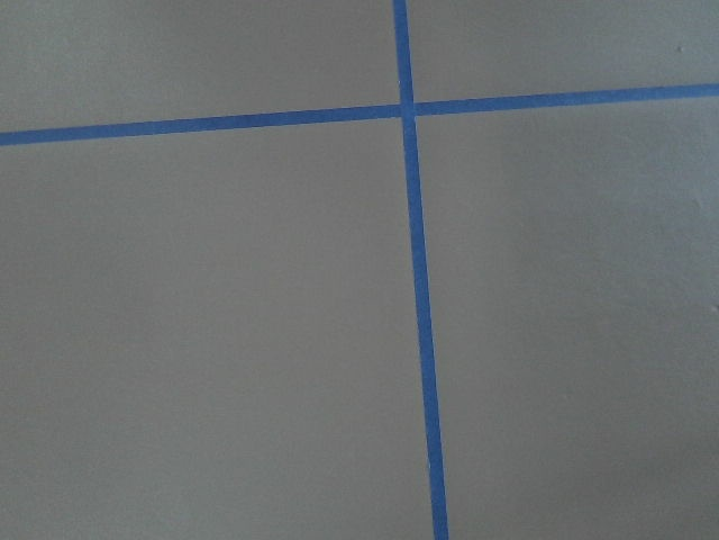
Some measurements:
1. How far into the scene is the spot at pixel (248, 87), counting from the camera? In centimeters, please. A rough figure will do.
That's 39 cm.
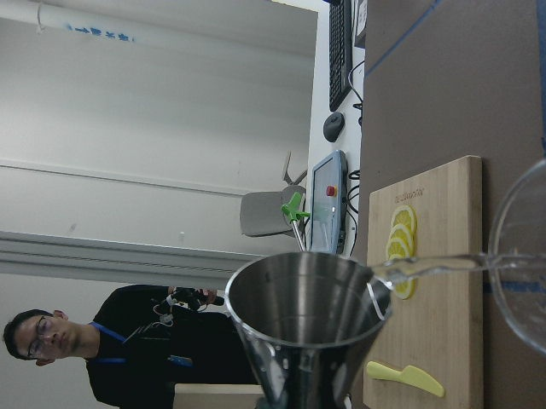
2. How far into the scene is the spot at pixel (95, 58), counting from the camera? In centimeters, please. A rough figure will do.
That's 256 cm.
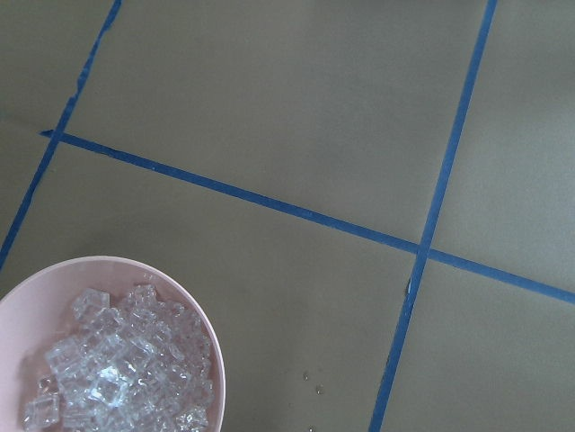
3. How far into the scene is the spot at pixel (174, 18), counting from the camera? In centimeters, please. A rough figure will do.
That's 47 cm.
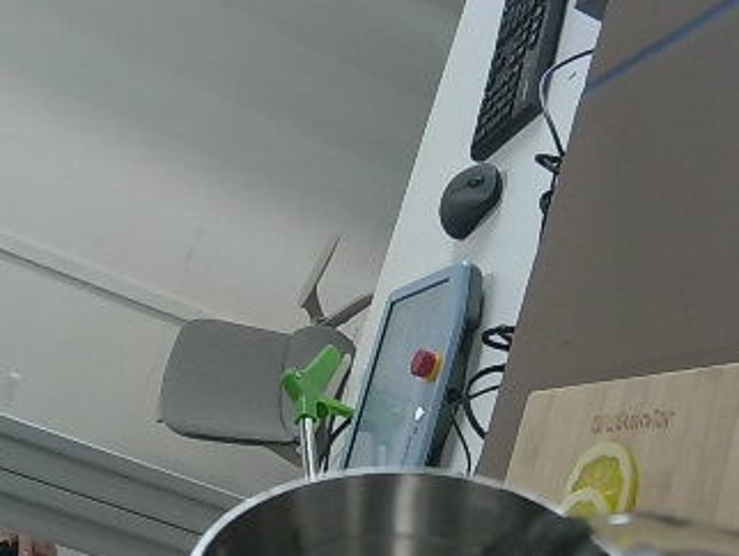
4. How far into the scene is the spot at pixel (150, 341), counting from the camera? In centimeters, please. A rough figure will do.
That's 255 cm.
